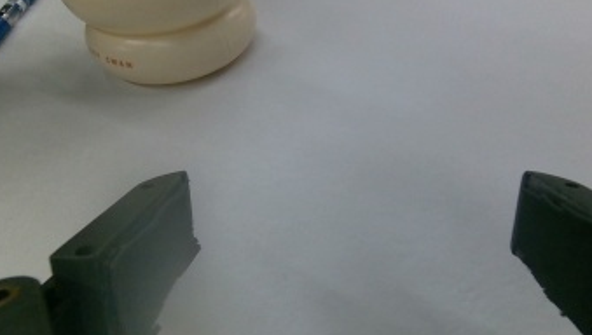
In the depth comparison of the spot at (x=306, y=128) and the blue pen seen at (x=4, y=20), the closer one is the spot at (x=306, y=128).
Measured from the camera, the spot at (x=166, y=109) is 214 millimeters away.
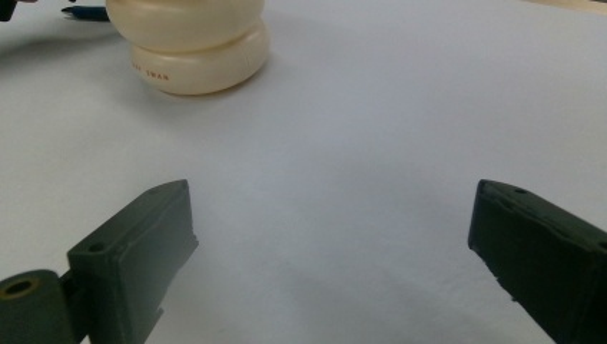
In the depth comparison of the spot at (x=514, y=37) and the spot at (x=401, y=101), the closer one is the spot at (x=401, y=101).
Measured from the camera, the spot at (x=518, y=27) is 268 millimeters away.
